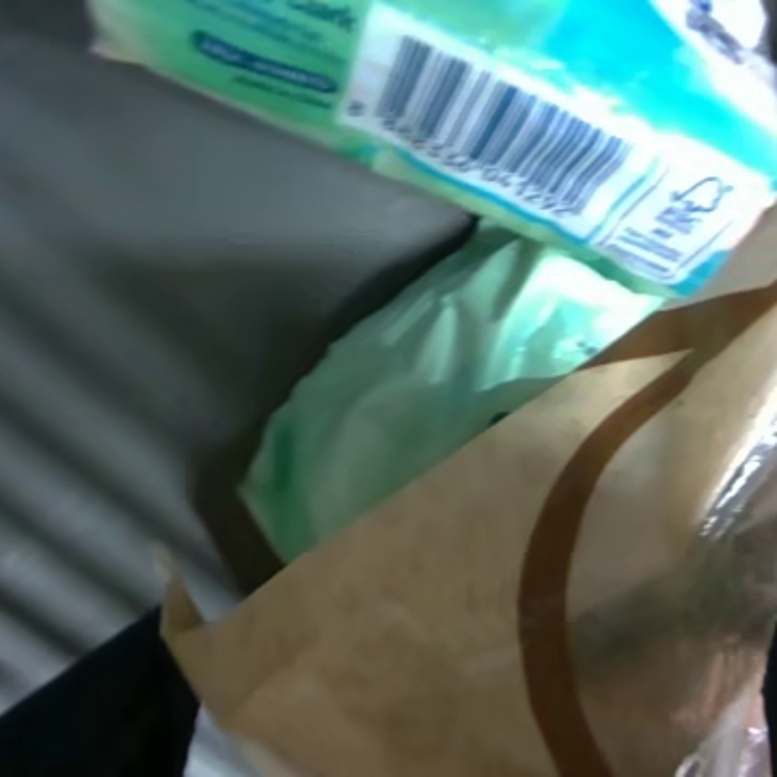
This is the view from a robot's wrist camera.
In the gripper's own frame, what is the left/right and up/down move toward the white label at <532, 143>? (in m) right: 0.009 m / up: 0.063 m
Estimate how much forward motion is left before the fingertips come level with the white label at <532, 143>. (in m) ~0.012 m
